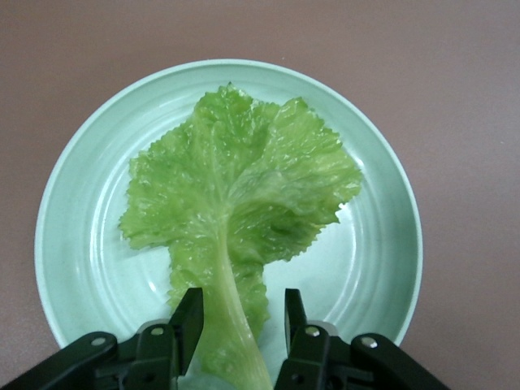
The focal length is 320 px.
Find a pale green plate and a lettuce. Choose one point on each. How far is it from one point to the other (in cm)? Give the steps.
Pale green plate: pixel (356, 278), depth: about 18.4 cm
Lettuce: pixel (237, 188), depth: about 17.0 cm
Difference across the image: about 8.6 cm
Depth difference = 18.4 - 17.0 = 1.4 cm
Total distance = sqrt(difference across the image^2 + depth difference^2) = sqrt(8.6^2 + 1.4^2) = 8.7 cm
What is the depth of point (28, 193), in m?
0.175
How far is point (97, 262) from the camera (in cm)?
16.1
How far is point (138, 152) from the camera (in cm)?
18.2
